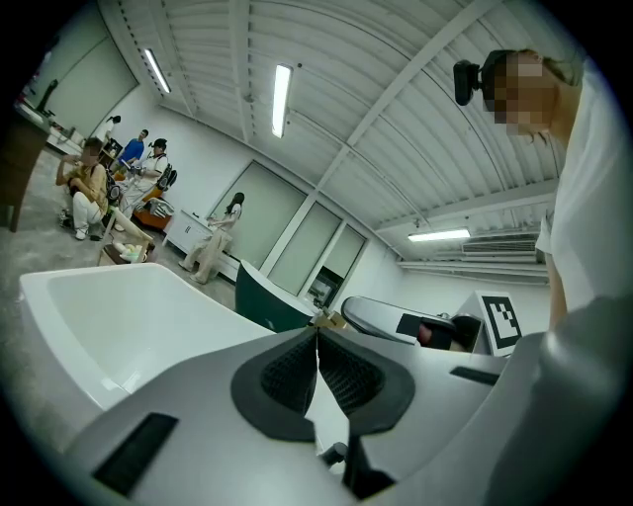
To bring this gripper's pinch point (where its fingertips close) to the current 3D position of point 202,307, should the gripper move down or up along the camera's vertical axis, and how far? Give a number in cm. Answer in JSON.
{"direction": "down", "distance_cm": 23.3}

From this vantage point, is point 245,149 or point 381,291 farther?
point 381,291

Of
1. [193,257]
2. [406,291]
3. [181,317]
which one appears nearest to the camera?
[181,317]

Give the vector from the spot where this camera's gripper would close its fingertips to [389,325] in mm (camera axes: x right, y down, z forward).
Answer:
(60, 13, 13)

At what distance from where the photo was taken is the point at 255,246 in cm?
306.7

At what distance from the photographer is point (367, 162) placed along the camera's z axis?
1.800m

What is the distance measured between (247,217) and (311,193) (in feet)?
5.020

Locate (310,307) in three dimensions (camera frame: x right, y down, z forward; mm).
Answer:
(-125, 1231, 3333)

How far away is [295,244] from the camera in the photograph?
3250 millimetres

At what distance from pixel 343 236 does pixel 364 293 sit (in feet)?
4.940

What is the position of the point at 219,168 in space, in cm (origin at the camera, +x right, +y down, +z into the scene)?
(-215.2, -193.1, 272.9)

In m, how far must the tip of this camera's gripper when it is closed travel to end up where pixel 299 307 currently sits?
1.979

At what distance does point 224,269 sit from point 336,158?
291.1 cm

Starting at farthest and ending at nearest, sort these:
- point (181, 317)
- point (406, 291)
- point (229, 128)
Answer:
point (406, 291)
point (229, 128)
point (181, 317)

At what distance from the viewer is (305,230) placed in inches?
130.57

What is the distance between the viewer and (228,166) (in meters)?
2.801

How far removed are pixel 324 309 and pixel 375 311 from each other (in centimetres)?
318.6

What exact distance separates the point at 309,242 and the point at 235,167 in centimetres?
240.9

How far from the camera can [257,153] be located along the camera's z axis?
9.798ft

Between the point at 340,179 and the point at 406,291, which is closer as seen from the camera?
the point at 340,179

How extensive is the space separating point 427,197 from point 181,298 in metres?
3.011

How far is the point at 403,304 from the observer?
339.6 centimetres

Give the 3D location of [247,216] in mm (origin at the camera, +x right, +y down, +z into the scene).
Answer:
(-1458, -815, 3008)

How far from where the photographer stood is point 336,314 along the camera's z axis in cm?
253.2

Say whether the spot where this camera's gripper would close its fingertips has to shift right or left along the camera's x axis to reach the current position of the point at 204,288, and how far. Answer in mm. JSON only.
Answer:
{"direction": "left", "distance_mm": 1654}

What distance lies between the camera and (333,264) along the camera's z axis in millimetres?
3533

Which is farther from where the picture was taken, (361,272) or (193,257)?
(361,272)
